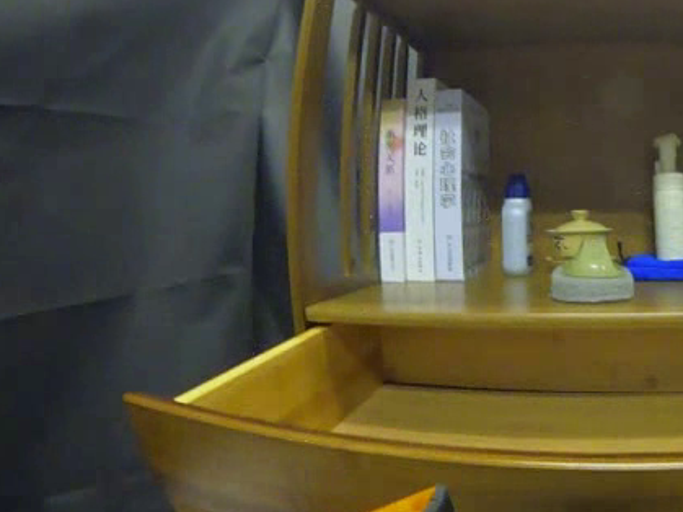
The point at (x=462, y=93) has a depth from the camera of 57 cm.
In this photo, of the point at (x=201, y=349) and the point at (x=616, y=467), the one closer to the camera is the point at (x=616, y=467).
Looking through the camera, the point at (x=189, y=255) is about 105 cm away.
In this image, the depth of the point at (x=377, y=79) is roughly 60 cm.
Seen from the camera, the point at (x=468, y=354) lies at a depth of 50 cm.
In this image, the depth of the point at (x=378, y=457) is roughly 20 cm.
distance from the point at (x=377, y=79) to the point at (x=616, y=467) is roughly 55 cm
